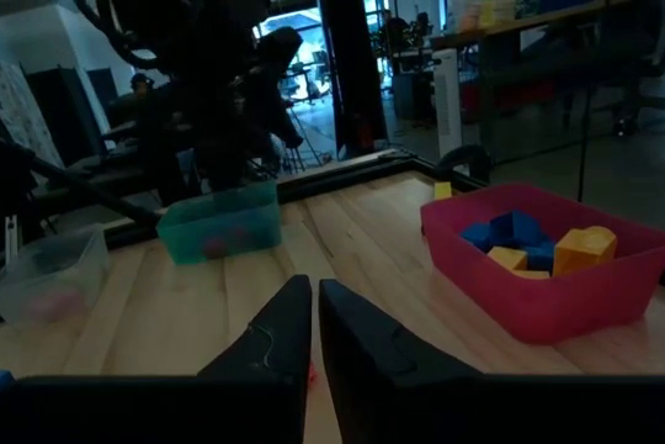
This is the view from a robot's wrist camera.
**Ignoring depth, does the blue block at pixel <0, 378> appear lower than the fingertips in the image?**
yes

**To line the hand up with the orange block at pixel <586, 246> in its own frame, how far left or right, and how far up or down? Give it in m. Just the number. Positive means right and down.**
(0.232, 0.070)

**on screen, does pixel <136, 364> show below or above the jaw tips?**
below

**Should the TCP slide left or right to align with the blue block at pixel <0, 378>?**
left

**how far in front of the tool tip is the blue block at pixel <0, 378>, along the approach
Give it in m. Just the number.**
0.213

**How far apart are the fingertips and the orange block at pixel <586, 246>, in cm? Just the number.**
30.9

